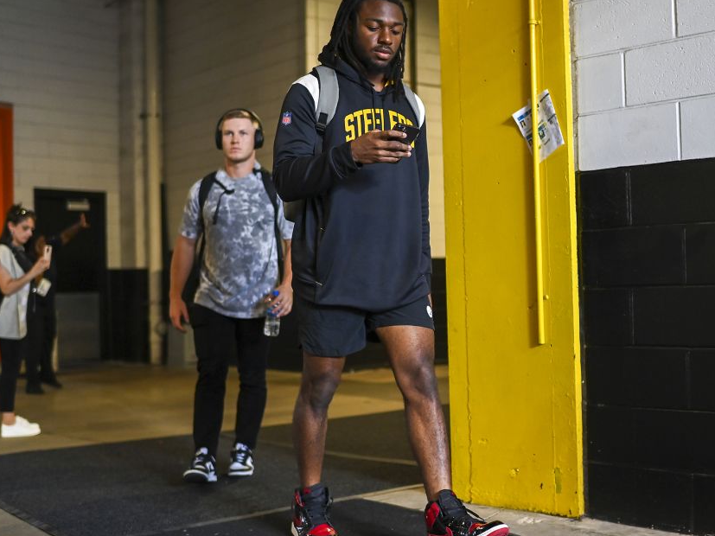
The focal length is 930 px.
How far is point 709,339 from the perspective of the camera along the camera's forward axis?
108 inches

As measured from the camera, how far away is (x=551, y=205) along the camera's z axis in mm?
3068

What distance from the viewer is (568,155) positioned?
304cm

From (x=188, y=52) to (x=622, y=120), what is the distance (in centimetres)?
846

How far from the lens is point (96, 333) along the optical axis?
11.3 m

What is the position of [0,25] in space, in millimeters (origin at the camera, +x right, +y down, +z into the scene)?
(-3996, -2719, 10651)

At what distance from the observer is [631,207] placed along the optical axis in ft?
9.66

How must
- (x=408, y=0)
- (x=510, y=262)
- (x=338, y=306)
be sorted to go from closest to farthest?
(x=338, y=306) < (x=510, y=262) < (x=408, y=0)

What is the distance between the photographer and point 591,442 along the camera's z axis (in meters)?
3.04

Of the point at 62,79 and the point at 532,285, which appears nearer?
the point at 532,285

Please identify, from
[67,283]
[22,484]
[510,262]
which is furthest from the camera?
[67,283]

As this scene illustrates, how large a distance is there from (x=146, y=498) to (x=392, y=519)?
1.07 metres

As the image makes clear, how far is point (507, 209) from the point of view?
10.5 ft

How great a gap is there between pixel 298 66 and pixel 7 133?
3.82m

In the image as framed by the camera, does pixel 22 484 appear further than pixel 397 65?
Yes

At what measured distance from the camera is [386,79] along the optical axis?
111 inches

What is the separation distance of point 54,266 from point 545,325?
7.47m

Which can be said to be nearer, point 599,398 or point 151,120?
point 599,398

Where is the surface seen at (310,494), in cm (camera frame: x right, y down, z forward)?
(-14, 69, 283)

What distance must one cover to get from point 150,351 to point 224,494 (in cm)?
735

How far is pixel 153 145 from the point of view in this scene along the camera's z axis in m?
11.0

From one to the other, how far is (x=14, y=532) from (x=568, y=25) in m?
2.50

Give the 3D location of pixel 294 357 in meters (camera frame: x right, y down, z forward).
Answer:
(-0.61, 0.87, 9.12)
